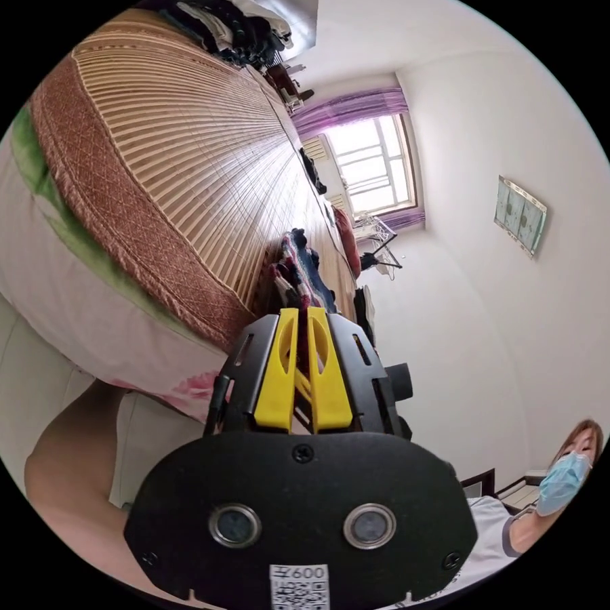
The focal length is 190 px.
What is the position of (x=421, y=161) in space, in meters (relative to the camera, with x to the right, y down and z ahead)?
(3.192, -3.878, 3.755)

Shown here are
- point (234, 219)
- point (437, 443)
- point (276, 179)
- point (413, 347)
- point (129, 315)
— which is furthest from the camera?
point (413, 347)

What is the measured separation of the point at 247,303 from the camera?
0.29m

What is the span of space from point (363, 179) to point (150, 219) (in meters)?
6.15

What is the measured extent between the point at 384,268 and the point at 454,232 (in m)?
2.20

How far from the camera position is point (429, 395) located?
2932mm

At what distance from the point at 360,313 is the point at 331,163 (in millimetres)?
4884

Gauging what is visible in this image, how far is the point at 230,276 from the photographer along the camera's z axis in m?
0.27

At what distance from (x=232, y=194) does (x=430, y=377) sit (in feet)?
13.56

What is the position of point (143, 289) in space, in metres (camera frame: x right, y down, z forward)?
(-0.153, -0.016, 0.142)

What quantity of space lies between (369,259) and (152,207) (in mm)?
4310

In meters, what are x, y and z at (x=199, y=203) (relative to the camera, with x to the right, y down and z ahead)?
(-0.151, -0.147, 0.228)

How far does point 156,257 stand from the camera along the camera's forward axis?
0.15 meters

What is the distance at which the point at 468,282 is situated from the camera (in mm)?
3691

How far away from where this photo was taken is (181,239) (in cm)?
18.8

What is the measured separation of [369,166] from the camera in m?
4.43

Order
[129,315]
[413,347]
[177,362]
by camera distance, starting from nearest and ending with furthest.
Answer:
1. [129,315]
2. [177,362]
3. [413,347]

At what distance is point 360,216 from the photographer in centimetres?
522.0

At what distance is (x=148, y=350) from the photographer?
0.524 feet

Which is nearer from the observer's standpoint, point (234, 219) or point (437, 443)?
point (234, 219)

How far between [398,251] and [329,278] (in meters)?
5.22

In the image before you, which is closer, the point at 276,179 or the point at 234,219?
the point at 234,219

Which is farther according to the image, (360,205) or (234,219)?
(360,205)
